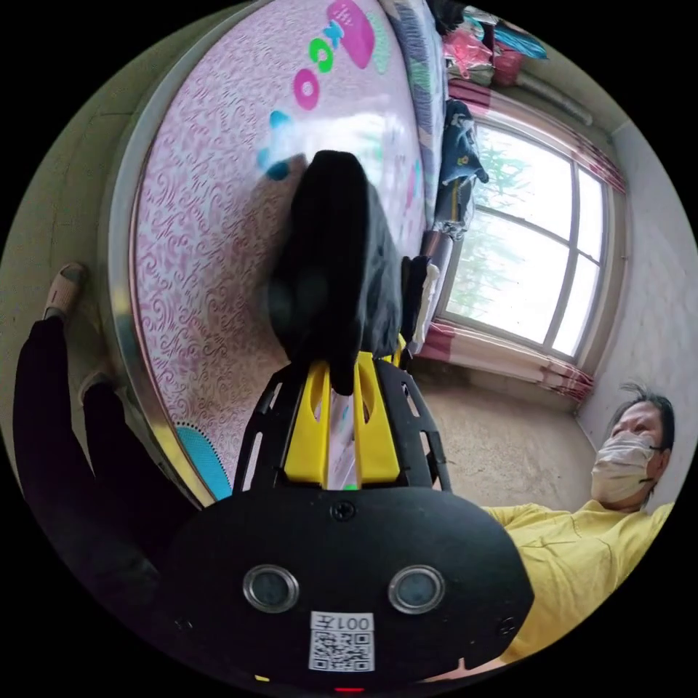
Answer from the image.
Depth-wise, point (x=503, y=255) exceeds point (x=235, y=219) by 5 ft.
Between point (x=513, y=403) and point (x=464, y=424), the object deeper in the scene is point (x=513, y=403).
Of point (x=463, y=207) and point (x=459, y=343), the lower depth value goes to point (x=463, y=207).
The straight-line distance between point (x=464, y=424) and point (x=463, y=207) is 5 ft.
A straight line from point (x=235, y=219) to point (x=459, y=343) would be 6 ft long.
